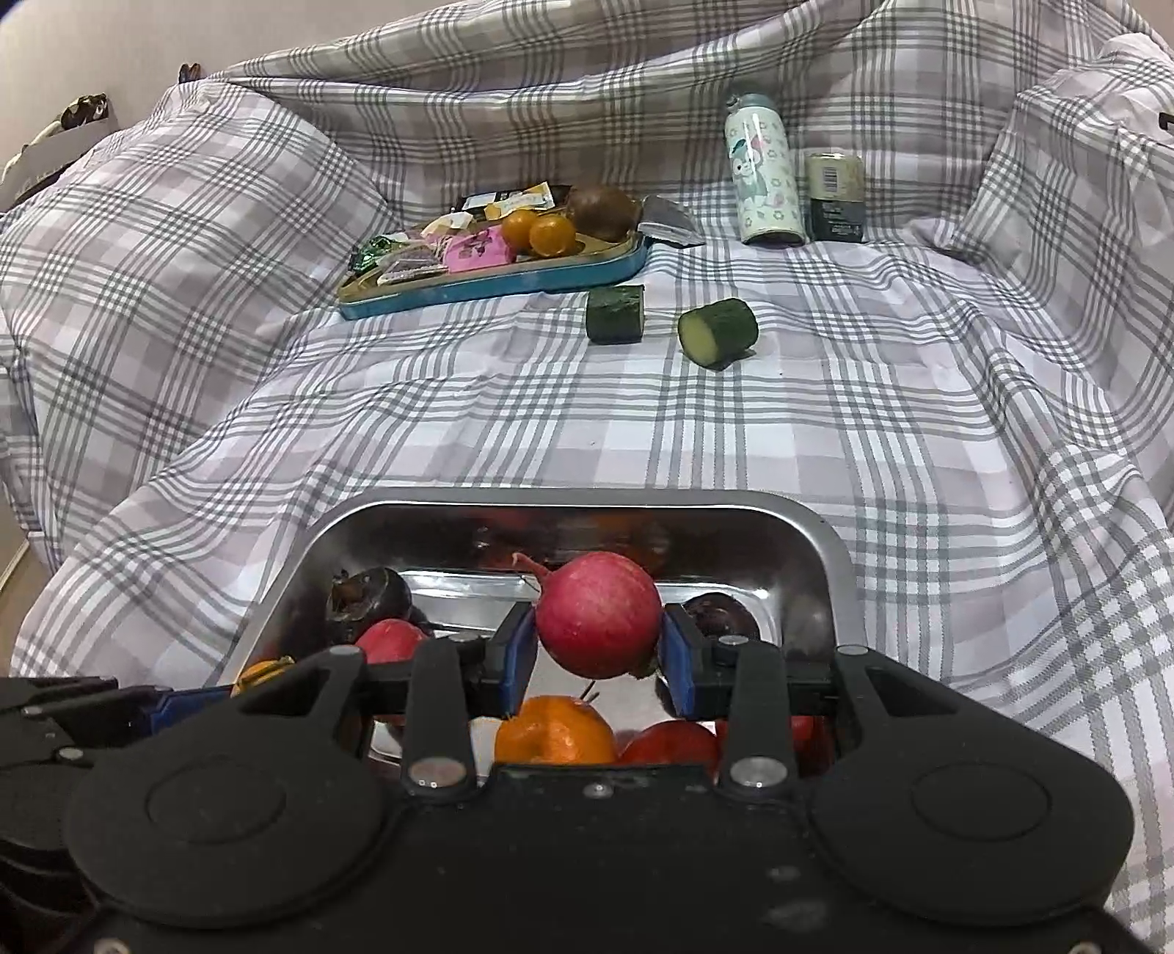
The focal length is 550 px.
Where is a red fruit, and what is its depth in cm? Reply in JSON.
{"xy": [599, 615], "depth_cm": 12.5}
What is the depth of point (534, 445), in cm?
29.3
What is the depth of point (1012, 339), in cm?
26.1
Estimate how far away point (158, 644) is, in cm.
18.5
